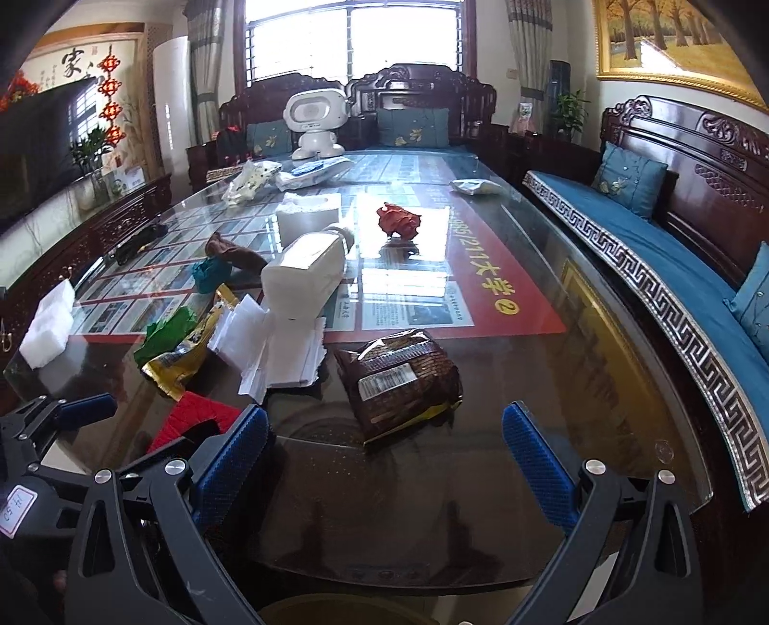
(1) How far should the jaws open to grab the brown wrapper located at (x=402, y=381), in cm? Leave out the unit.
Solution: 6.8
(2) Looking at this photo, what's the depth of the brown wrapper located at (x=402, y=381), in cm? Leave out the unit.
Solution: 17.3
